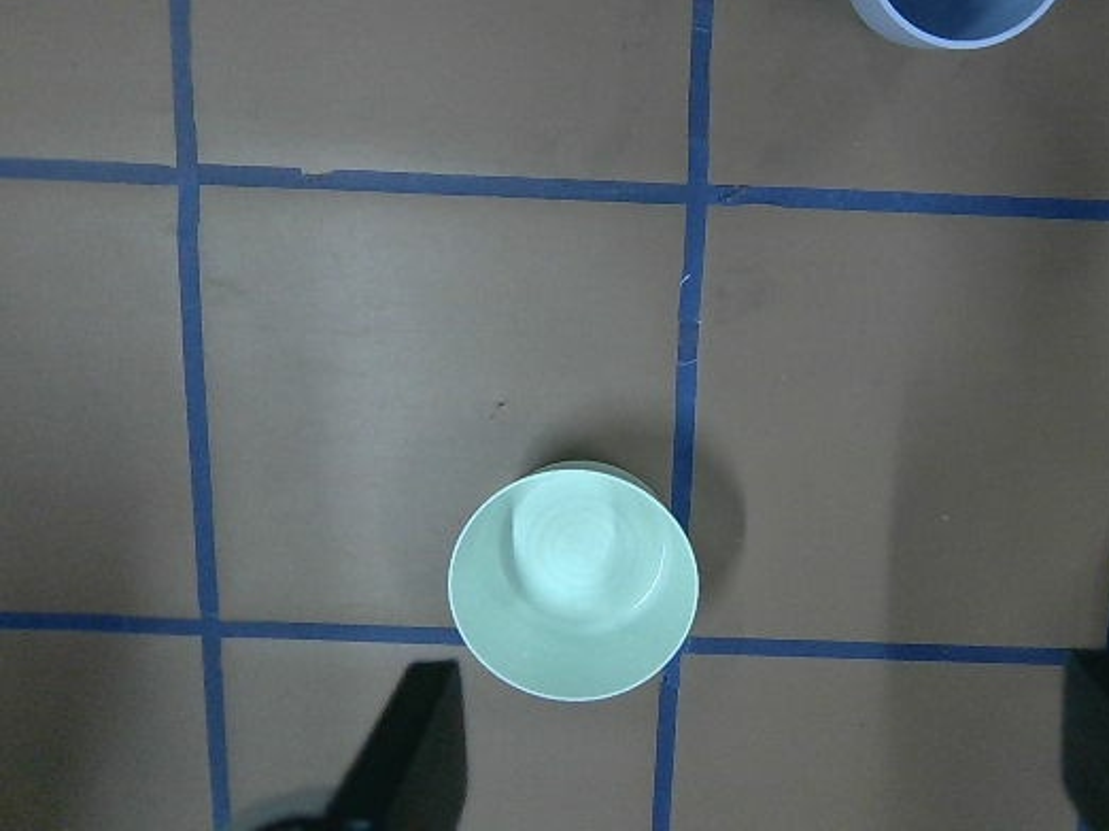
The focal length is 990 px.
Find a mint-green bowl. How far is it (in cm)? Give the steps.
Pixel: (574, 574)
Edge pixels: (470, 647), (676, 523)
Size in pixels = √((676 − 470)² + (647 − 523)²) = 240 px
Physical size ≈ 11.7 cm
Distance = focal length × physical size ÷ size in pixels = 990 × 11.7 ÷ 240 = 48.3 cm
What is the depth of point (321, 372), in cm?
49.9
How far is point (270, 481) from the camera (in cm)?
51.1
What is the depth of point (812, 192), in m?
0.482
